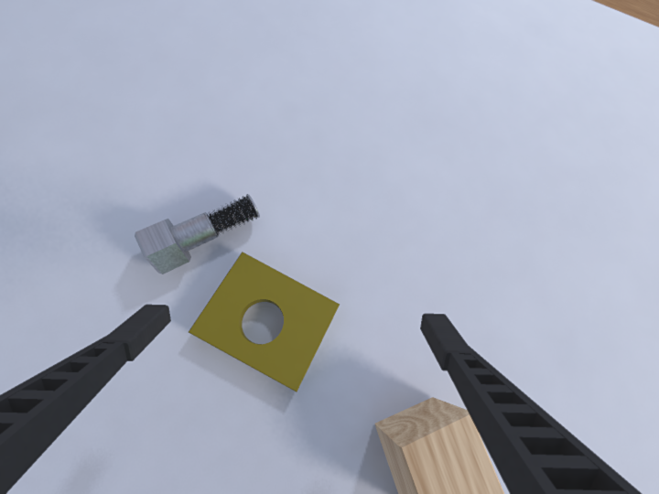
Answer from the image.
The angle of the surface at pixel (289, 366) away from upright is 90°.
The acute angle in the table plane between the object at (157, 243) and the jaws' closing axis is 33°.
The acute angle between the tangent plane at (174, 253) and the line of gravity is 30°.
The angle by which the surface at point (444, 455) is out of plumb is 90°.
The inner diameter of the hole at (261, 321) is 0.9 inches.
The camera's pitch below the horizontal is 70°.
